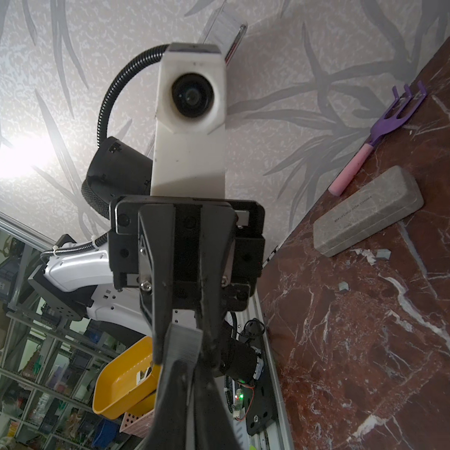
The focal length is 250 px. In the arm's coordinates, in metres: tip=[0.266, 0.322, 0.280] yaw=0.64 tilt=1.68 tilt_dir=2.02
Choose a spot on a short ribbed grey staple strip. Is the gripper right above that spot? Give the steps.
Short ribbed grey staple strip: pixel (182, 344)
Going straight down, the gripper lands: right of the picture
Gap right in the picture: about 0.011 m (measured in the arm's xy plane; from this camera angle, the point appears left of the landing spot)
Gap up in the picture: about -0.003 m
Picture right, in the arm's axes = (cos(yaw), sin(yaw)) = (cos(0.64), sin(0.64)) = (0.802, 0.597)
Picture up, in the arm's axes = (-sin(yaw), cos(yaw)) = (-0.597, 0.802)
Move = gap right * picture right + gap up * picture up = 0.011 * (0.802, 0.597) + (-0.003) * (-0.597, 0.802) = (0.011, 0.004) m
Target = tip + move = (0.266, 0.322) + (0.011, 0.004) = (0.277, 0.326) m
Distance to move = sqrt(0.011^2 + 0.004^2) = 0.012 m
Lined up (within 0.02 m)? 0.012 < 0.02, so yes
